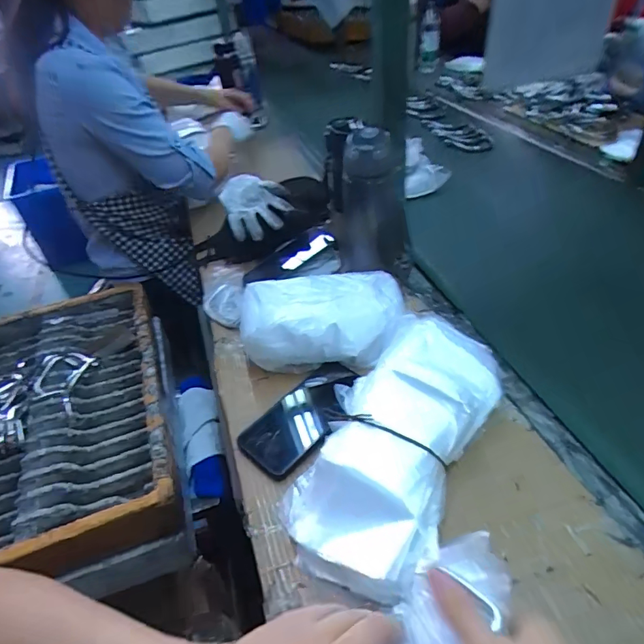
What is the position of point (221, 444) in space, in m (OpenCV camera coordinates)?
(-0.189, 0.231, 0.859)

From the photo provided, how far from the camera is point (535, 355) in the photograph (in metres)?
1.530

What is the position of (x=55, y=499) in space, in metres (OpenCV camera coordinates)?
(-0.359, 0.240, 0.615)

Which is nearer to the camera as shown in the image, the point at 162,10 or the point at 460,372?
the point at 460,372

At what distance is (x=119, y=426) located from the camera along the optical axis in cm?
72.7

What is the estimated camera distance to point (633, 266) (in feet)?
4.268

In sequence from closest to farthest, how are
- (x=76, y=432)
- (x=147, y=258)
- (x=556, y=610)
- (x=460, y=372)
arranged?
(x=556, y=610) < (x=460, y=372) < (x=76, y=432) < (x=147, y=258)

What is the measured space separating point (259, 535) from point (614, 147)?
105.2 cm

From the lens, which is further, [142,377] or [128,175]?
[128,175]

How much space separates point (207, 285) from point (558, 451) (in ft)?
1.824

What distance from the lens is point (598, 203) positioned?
3.923ft

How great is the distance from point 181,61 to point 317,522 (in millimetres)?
2320

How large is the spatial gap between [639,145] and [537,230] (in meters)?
0.388

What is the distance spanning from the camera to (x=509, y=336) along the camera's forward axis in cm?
151.1

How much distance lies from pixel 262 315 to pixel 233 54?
1095 mm

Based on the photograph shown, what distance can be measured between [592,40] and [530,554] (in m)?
0.809

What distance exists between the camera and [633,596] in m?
0.376

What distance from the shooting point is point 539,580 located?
396 millimetres

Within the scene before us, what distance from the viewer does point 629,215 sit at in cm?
119.3

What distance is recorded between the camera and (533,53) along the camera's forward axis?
75.5cm

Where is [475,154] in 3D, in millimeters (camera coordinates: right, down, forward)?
(379, -415, 1131)

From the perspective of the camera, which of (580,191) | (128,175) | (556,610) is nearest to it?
(556,610)

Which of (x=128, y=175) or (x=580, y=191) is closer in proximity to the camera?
(x=128, y=175)
